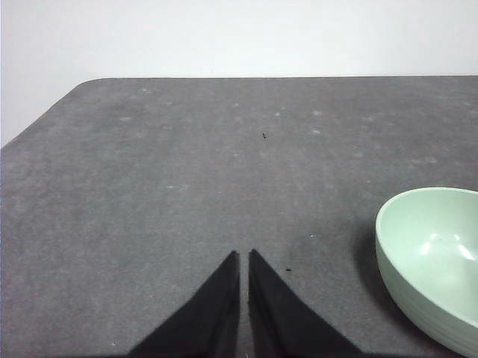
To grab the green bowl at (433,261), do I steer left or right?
Relative to the end effector, the green bowl at (433,261) falls on the right.

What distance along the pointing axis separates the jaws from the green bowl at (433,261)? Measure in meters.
Along the gripper's pointing direction, the green bowl at (433,261) lies ahead of the fingertips by 0.124 meters.

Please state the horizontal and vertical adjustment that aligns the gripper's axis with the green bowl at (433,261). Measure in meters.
The sideways and vertical offset from the gripper's axis to the green bowl at (433,261) is 0.148 meters right and 0.084 meters down.

